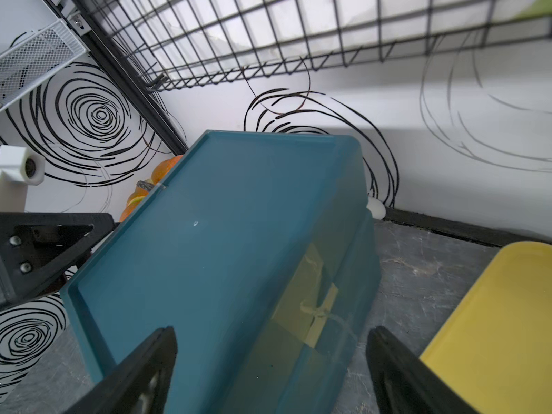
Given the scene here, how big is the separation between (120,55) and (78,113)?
156mm

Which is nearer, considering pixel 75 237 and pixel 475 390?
pixel 75 237

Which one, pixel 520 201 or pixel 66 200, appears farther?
pixel 66 200

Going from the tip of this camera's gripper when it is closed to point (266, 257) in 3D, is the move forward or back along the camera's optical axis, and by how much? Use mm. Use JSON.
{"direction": "forward", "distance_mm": 45}

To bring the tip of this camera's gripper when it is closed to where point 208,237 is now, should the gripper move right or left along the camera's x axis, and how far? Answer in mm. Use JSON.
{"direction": "left", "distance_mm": 48}

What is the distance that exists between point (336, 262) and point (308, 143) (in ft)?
0.290

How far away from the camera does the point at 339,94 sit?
311mm

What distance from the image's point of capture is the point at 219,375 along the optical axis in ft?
0.368

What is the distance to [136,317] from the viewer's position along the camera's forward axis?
0.491 feet

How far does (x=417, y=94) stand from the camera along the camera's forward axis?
26.0 cm

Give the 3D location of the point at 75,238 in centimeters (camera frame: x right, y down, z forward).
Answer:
(-17.8, 2.6, 20.1)

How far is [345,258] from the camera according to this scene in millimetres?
190

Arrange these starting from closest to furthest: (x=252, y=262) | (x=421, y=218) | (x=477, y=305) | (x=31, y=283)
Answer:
(x=252, y=262)
(x=31, y=283)
(x=477, y=305)
(x=421, y=218)

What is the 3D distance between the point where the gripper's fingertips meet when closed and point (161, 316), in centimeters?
8.6

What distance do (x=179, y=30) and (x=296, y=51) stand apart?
0.727ft

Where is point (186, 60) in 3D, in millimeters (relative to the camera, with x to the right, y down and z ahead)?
(-167, -256, 429)

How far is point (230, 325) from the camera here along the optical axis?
0.409ft

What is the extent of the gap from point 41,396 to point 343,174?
25.93 inches

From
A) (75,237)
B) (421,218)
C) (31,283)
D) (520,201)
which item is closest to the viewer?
(31,283)

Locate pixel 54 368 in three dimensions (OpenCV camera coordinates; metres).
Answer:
(-0.443, 0.302, 0.452)

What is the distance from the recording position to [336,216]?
0.532ft

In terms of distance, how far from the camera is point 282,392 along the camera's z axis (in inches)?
5.82

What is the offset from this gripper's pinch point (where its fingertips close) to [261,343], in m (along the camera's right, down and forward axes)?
(-0.006, 0.016, 0.025)

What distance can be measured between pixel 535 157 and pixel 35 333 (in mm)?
932

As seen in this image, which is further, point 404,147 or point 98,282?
point 404,147

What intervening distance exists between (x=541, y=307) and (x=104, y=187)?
0.790 metres

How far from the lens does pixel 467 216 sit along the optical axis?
32.7 cm
